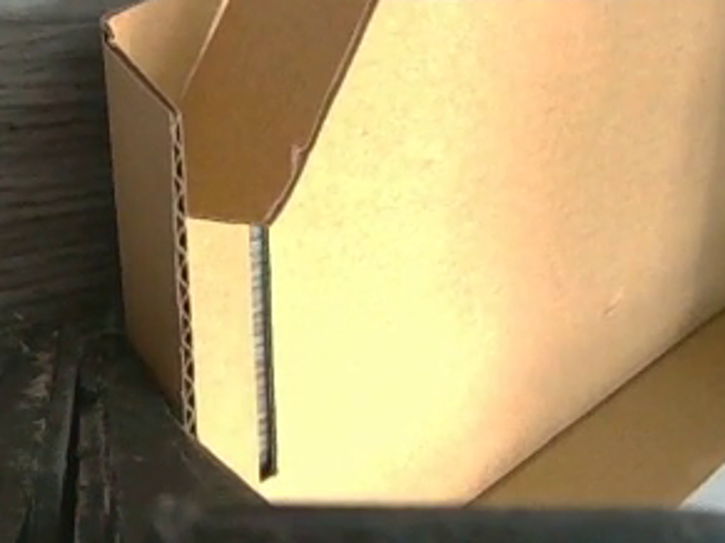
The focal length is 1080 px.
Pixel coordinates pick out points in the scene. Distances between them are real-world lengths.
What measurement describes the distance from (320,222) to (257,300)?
0.016m

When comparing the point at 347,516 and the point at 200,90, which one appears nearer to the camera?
the point at 347,516

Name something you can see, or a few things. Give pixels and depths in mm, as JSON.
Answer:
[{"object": "paper box", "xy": [529, 212], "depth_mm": 229}]

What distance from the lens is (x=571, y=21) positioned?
0.719 ft

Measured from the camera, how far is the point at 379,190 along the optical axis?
0.188 metres

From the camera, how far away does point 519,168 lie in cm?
22.1

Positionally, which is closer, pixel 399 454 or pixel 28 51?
pixel 28 51

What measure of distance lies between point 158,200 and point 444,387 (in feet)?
0.367

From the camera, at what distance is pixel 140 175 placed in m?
0.128

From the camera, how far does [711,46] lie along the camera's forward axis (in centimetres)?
27.2

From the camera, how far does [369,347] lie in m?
0.200

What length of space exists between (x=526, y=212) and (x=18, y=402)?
0.143m

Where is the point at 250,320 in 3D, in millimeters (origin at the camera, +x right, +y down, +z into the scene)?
(-18, 8, 171)

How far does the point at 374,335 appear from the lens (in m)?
0.200

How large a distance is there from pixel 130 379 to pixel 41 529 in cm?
4.1

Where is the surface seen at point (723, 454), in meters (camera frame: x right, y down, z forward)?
(0.079, 0.041, 0.276)

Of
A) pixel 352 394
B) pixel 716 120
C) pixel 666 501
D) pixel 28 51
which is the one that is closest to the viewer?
pixel 28 51

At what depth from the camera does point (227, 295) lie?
0.163 metres
